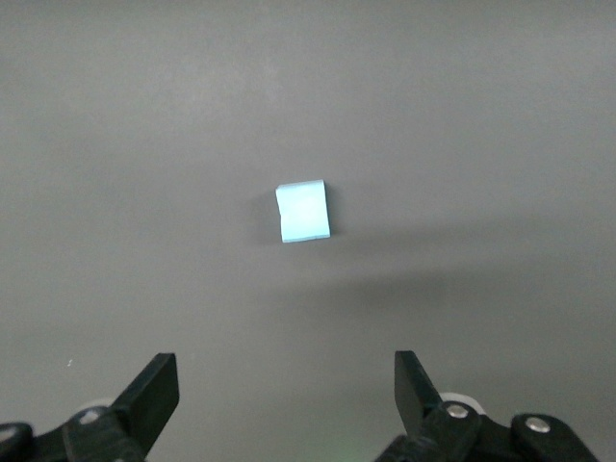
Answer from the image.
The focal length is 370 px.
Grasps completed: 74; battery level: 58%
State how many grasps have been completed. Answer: 74 grasps
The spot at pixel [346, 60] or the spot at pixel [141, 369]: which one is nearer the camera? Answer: The spot at pixel [346, 60].
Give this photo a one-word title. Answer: Block
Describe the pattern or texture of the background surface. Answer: Plain and mostly smooth
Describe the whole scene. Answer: A small pale blue block sits alone on a plain grey surface, with soft shadows around it. Two black gripper fingers with metal screws reach in from the bottom corners of the view.
